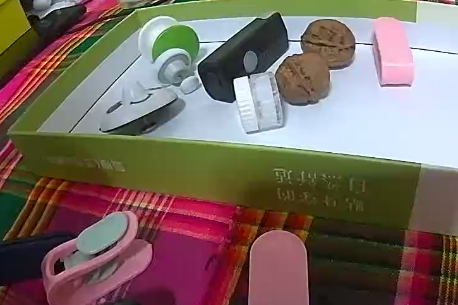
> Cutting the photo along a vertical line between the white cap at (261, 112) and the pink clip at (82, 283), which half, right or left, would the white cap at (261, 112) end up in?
right
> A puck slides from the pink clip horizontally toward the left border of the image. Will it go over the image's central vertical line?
no
